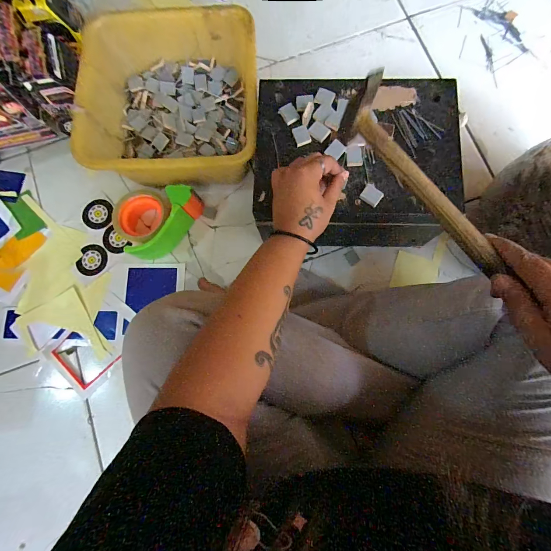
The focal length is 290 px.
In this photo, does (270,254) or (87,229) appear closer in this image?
(270,254)

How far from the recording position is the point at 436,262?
48.2 cm

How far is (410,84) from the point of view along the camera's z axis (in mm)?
403

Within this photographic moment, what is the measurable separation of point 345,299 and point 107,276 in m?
0.419

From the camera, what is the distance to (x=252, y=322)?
0.278 m

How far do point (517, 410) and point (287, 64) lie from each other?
0.664 meters

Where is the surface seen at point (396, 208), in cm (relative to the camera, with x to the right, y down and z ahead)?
(15.8, -8.6, 37.0)

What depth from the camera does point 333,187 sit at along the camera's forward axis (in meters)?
0.341

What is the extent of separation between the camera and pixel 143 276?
53.1 cm

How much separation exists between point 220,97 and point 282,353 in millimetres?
451

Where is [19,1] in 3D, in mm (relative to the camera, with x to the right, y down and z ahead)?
(-406, -434, 496)

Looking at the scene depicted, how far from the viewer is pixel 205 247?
543mm

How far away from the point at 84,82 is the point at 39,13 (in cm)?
16.6

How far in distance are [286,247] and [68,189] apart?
50.4 cm

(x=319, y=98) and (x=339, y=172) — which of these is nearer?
(x=339, y=172)

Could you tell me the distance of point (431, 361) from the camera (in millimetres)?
334

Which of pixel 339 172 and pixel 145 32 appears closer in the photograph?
pixel 339 172

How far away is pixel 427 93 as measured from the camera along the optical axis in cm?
40.2

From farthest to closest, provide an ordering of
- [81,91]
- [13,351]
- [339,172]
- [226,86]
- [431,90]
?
[13,351], [226,86], [81,91], [431,90], [339,172]

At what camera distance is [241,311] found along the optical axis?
0.923ft

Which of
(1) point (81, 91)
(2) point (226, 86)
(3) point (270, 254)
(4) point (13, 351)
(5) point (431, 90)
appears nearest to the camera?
(3) point (270, 254)

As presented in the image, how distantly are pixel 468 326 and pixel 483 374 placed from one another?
0.053m

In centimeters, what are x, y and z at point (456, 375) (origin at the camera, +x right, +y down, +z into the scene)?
(20.6, 11.4, 31.3)
